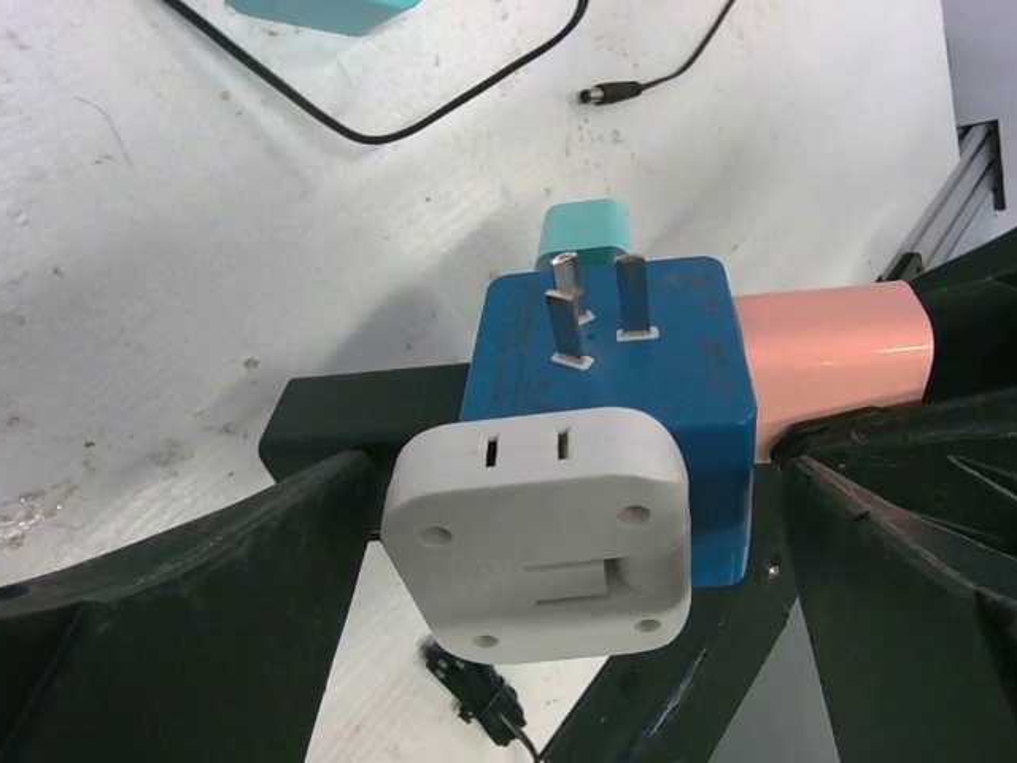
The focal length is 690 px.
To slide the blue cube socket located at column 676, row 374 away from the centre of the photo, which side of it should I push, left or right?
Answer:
left
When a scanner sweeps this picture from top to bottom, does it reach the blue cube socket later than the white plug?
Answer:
no
